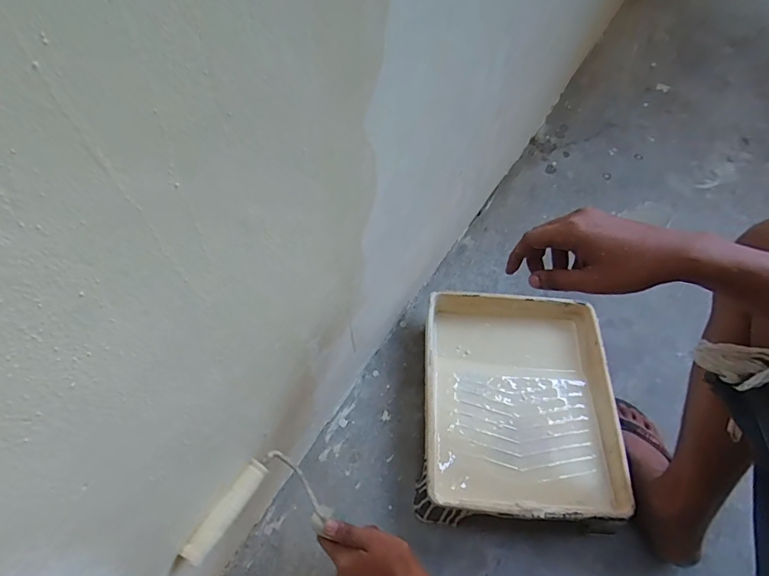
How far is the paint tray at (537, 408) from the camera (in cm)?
72.1
